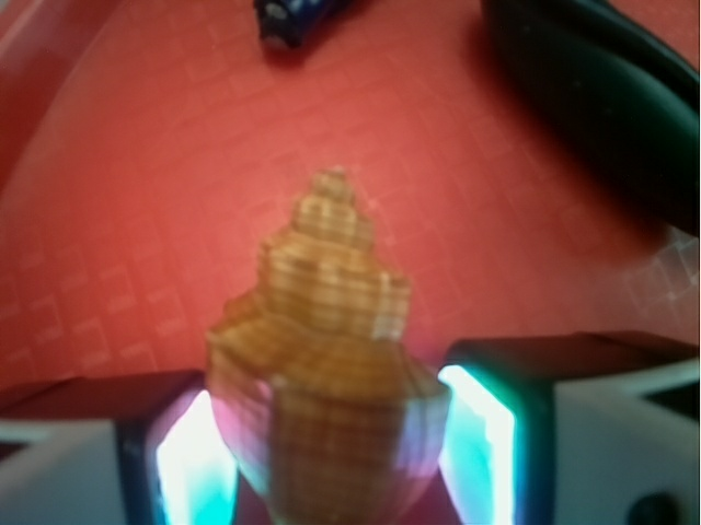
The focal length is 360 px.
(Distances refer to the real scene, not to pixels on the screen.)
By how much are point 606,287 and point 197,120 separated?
0.292ft

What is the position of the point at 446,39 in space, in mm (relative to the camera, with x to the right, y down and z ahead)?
(25, -50, 76)

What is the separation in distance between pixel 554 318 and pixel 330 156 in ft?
0.177

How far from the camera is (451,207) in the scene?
0.071 metres

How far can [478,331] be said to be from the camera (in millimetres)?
67

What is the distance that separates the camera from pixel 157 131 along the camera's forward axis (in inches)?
2.85

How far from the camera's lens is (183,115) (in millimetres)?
73

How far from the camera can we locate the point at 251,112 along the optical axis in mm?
73

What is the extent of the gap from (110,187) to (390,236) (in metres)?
0.057

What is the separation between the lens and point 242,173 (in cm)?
7.1

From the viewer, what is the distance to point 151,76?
7.4cm

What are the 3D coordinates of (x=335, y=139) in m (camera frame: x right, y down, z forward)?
(0.001, -0.026, 0.072)

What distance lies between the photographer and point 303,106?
0.241 ft

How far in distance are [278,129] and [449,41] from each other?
1.69 inches

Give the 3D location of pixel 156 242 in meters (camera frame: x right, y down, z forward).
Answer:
(-0.034, -0.005, 0.069)

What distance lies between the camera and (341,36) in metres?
0.076

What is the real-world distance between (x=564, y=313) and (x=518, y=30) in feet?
0.176

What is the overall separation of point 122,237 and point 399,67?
6.7 centimetres
